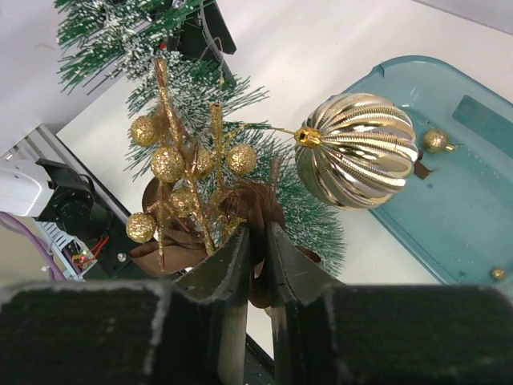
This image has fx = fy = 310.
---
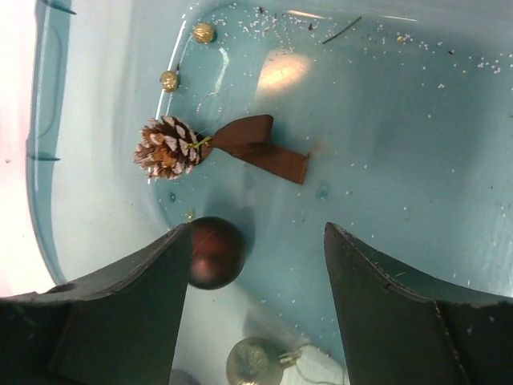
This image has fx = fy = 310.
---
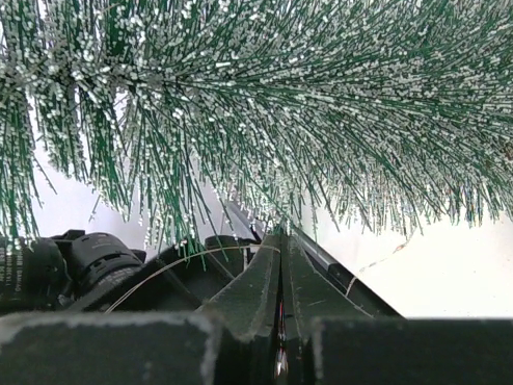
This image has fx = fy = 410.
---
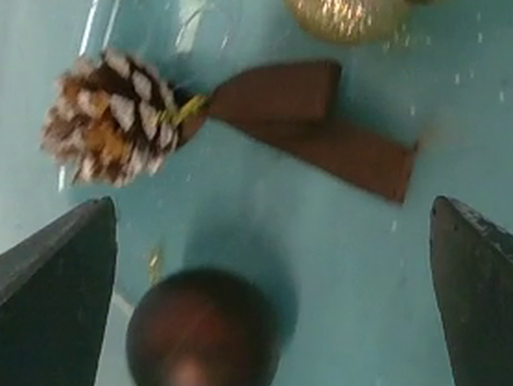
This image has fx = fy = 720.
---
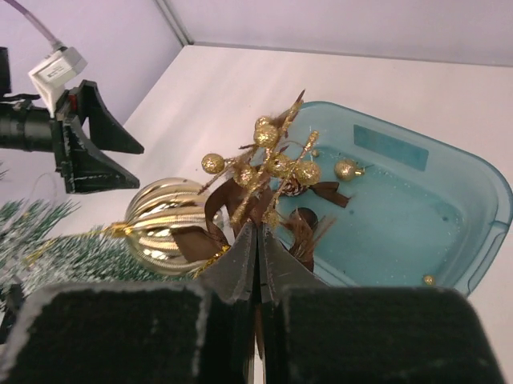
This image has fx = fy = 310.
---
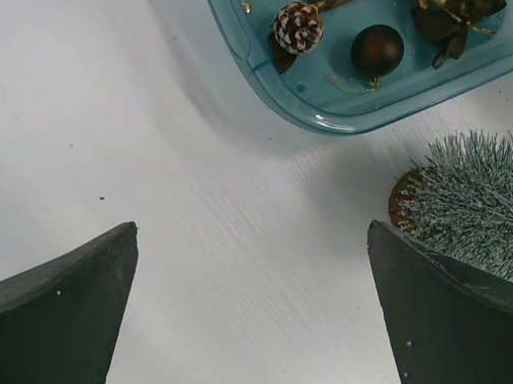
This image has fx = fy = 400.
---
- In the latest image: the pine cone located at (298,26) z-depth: 13 inches
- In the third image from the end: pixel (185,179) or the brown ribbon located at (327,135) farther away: pixel (185,179)
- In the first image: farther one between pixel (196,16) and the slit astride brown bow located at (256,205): pixel (196,16)
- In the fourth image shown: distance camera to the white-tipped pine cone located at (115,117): 9 inches
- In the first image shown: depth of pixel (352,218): 19 inches
